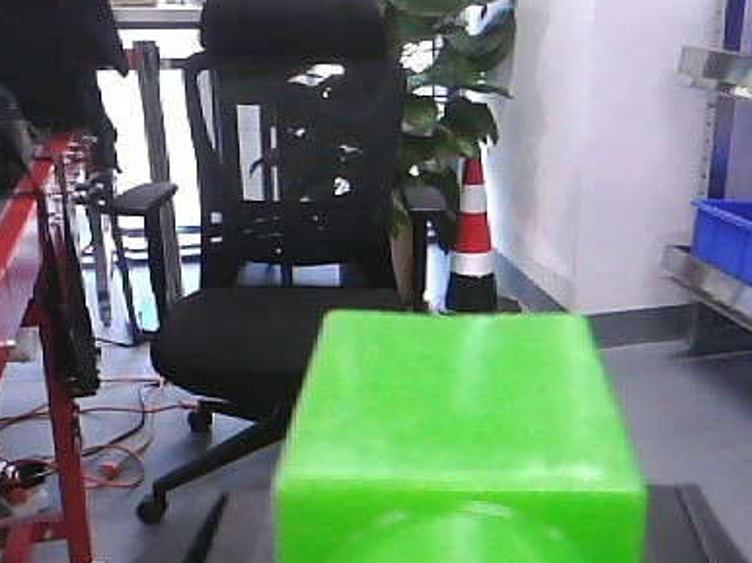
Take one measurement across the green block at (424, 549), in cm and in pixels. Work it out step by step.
Actual span ≈ 3.2 cm
Edges: (277, 549), (641, 549)
Span in pixels = 641 − 277 = 364 px
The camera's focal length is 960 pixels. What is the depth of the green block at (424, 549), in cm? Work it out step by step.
Depth = focal length × actual span ÷ span in pixels = 960 × 3.2 ÷ 364 = 8.4 cm
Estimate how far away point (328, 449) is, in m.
0.09
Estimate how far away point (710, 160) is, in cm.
252.1
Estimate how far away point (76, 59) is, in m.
1.83
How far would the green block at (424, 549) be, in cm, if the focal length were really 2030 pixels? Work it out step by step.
Depth = focal length × actual span ÷ span in pixels = 2030 × 3.2 ÷ 364 = 17.8 cm
